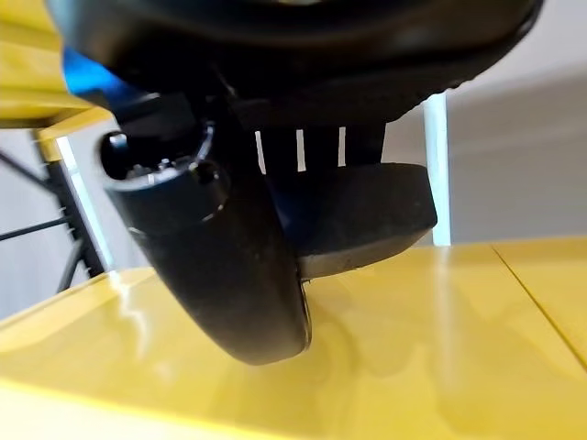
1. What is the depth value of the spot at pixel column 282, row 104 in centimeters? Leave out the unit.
5.9
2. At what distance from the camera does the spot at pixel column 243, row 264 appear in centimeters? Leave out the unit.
6.5
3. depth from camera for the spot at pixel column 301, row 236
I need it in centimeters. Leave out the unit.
8.0
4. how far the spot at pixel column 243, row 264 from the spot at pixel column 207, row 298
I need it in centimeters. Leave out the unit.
1.2
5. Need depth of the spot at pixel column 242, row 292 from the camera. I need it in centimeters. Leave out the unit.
6.8
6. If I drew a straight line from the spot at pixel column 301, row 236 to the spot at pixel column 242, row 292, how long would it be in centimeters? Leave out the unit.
2.3
